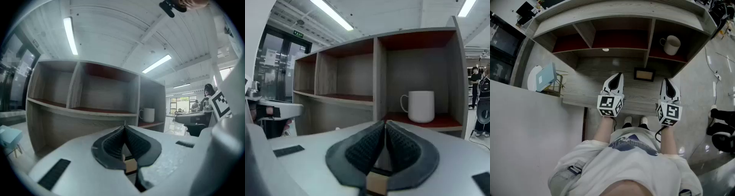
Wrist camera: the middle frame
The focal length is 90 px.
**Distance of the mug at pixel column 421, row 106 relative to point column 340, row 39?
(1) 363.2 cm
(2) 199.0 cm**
1

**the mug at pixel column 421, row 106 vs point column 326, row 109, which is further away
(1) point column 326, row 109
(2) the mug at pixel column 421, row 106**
1

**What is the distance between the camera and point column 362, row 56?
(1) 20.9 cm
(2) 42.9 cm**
2

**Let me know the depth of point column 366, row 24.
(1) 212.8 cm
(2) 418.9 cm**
1

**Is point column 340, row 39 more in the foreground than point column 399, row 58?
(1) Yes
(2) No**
2

